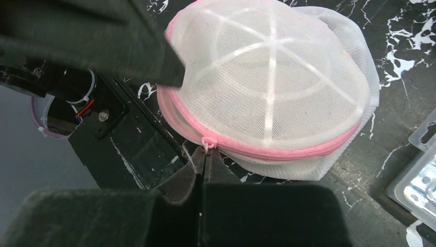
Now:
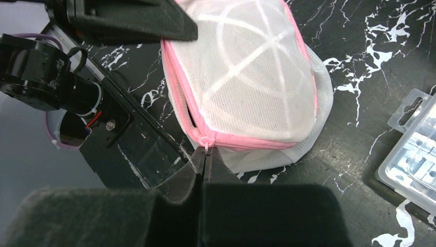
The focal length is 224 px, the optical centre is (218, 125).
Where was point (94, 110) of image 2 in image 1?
[86, 98]
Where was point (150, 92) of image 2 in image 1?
[148, 83]
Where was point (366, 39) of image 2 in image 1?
[387, 44]
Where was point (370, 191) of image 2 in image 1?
[381, 208]
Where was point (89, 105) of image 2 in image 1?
[81, 92]
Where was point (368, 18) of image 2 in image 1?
[391, 21]
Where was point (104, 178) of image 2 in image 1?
[94, 172]
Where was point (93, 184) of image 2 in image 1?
[83, 179]
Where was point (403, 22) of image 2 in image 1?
[429, 29]
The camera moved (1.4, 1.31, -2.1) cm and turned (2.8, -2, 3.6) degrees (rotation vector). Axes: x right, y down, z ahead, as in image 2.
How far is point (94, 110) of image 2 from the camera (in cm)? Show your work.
Same point in image 1: (86, 98)
Lens distortion: small
Without the rotation = (86, 98) rotated by (-2.8, 2, -3.6) degrees = (96, 117)
Parallax in y = 117 - 110 = 7 px, too small to triangulate
Depth by eye ≈ 38.2 cm
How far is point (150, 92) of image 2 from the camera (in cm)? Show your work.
Same point in image 1: (148, 83)
Lens distortion: small
Without the rotation = (148, 83) rotated by (-2.8, 2, -3.6) degrees = (155, 99)
Parallax in y = 99 - 92 = 7 px, too small to triangulate
Depth by eye ≈ 36.8 cm
